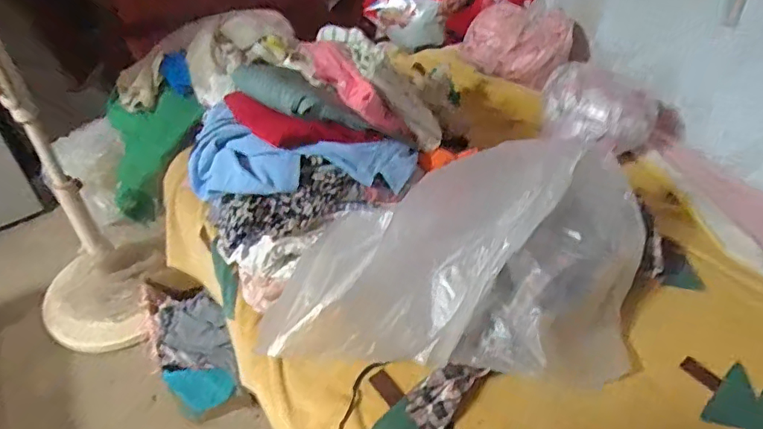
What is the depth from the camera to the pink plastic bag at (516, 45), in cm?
132.6
